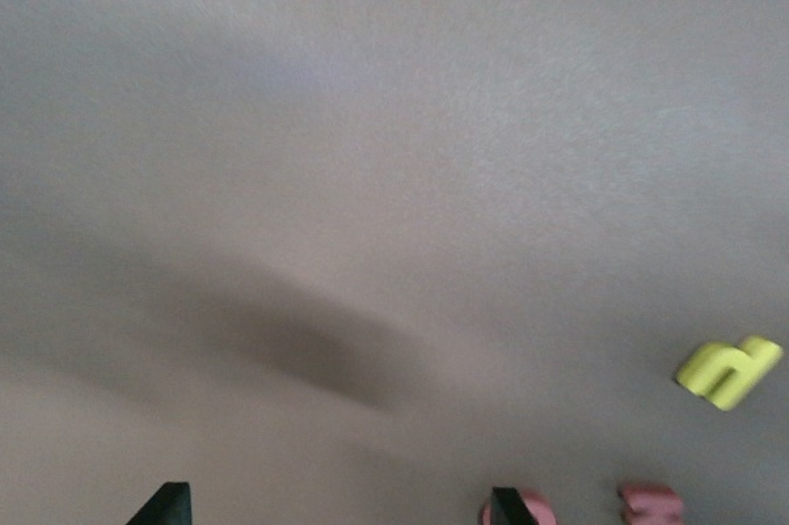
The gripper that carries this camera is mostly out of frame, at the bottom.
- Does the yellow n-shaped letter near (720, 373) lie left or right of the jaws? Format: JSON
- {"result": "right"}
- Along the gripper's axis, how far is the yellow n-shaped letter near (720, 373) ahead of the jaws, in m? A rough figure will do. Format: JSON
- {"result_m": 0.05}
